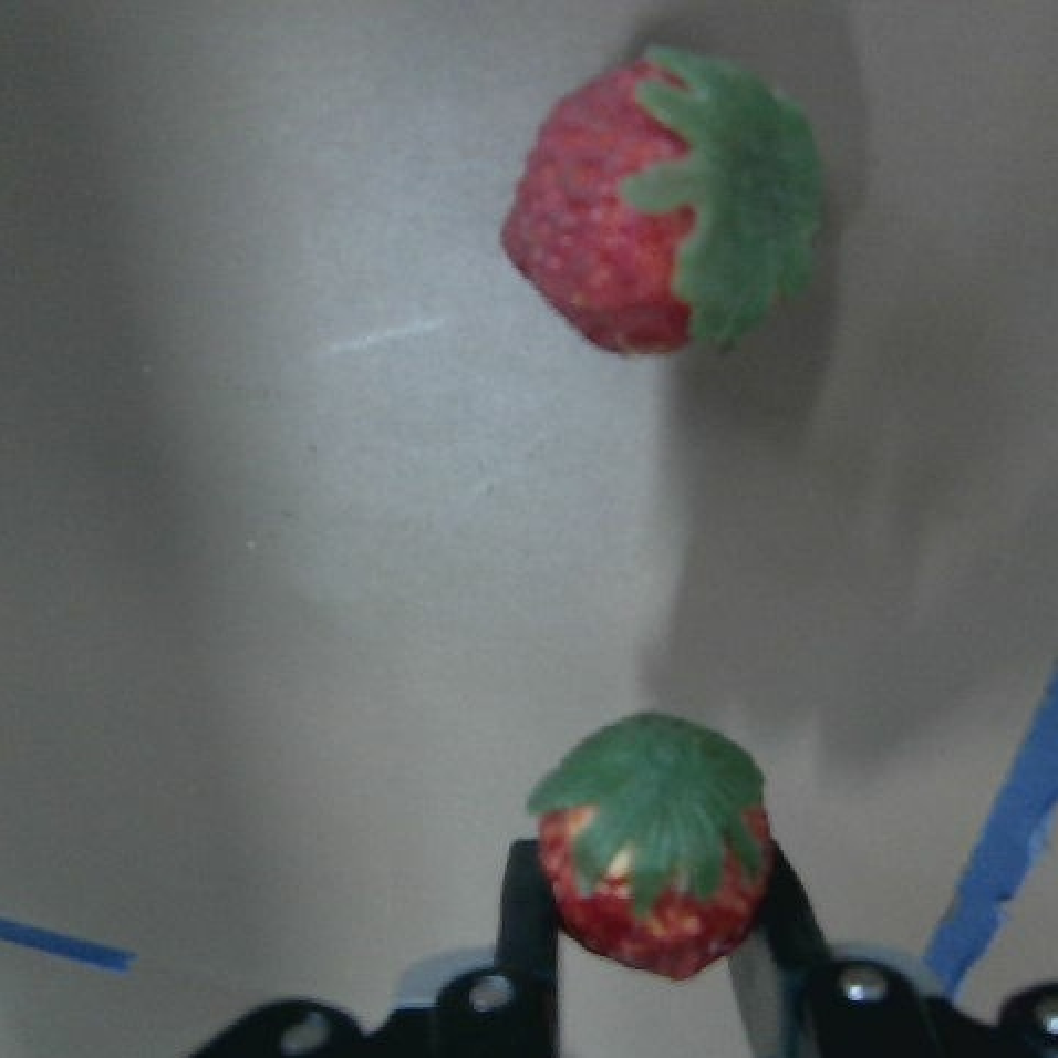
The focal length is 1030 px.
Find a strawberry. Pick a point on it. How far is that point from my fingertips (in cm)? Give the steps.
Where the fingertips would meet: pixel (646, 905), depth: about 16.0 cm
Strawberry: pixel (665, 211), depth: about 9.7 cm
Forward = object depth - fingertip depth = 9.7 - 16.0 = -6.3 cm
Right of the fingertips: about -0.3 cm
Down from the fingertips: about -8.8 cm
Straight-line distance = sqrt(forward^2 + right^2 + down^2) = sqrt((-6.3)^2 + (-0.3)^2 + (-8.8)^2) = 10.8 cm
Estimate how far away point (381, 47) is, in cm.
12.2
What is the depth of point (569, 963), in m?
0.212
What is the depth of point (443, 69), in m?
0.122
